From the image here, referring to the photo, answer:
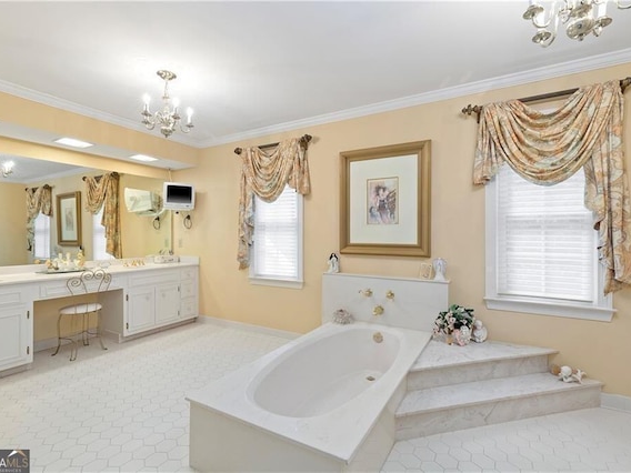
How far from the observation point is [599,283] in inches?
97.6

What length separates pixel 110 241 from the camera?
13.8 feet

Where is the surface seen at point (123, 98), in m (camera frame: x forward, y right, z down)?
(3.08, -1.88, -1.36)

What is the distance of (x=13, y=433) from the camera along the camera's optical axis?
2.09m

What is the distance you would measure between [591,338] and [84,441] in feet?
12.3

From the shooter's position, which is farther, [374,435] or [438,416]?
[438,416]

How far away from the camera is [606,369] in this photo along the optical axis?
2.45m

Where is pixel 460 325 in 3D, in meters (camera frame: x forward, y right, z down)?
(2.82, 1.30, 0.80)

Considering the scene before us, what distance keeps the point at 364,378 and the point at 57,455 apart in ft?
7.45

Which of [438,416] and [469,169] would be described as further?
[469,169]

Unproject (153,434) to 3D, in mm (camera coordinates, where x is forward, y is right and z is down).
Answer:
(2111, -1088, 1335)

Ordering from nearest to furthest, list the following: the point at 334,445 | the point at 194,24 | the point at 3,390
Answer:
1. the point at 334,445
2. the point at 194,24
3. the point at 3,390

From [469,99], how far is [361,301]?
7.33 feet

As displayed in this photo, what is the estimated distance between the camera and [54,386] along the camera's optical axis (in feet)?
8.94

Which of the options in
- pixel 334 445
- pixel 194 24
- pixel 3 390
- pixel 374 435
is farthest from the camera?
pixel 3 390

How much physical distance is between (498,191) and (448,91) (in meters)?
1.05

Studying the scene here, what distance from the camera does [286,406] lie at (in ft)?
7.73

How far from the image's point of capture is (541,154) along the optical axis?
2.59 meters

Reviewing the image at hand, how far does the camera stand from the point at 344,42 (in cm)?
225

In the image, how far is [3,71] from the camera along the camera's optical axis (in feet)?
8.40

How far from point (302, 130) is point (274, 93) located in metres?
0.78

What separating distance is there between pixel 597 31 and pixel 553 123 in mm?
1356

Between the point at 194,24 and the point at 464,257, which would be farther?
the point at 464,257
